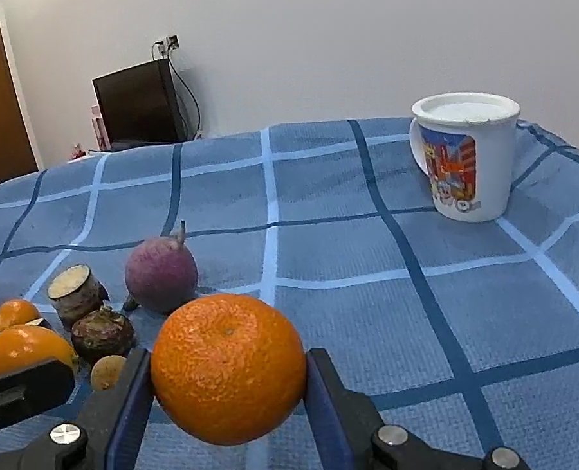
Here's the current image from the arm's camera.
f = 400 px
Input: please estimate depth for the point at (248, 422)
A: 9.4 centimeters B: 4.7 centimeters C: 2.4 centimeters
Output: A
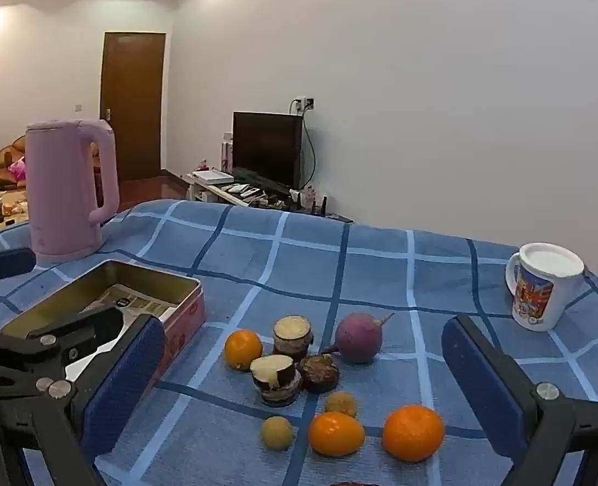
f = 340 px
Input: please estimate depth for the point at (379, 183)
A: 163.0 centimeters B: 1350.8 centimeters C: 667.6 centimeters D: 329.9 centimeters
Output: A
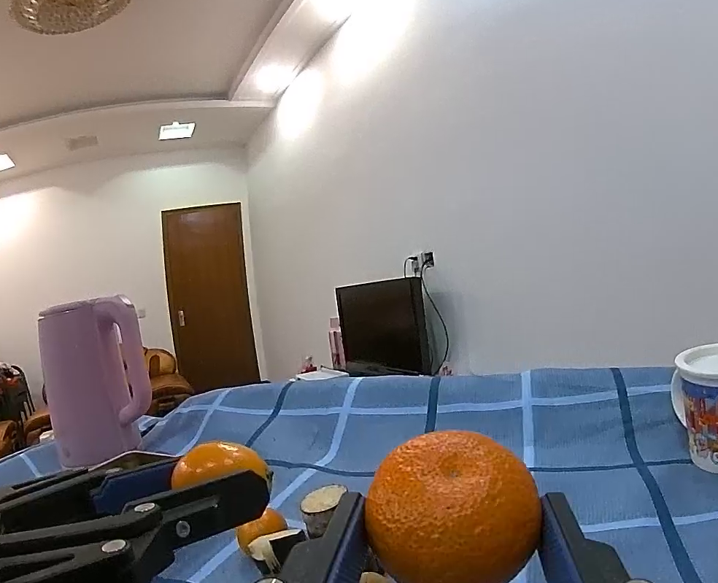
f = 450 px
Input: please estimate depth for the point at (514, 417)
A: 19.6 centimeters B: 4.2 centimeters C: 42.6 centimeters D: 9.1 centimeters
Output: C
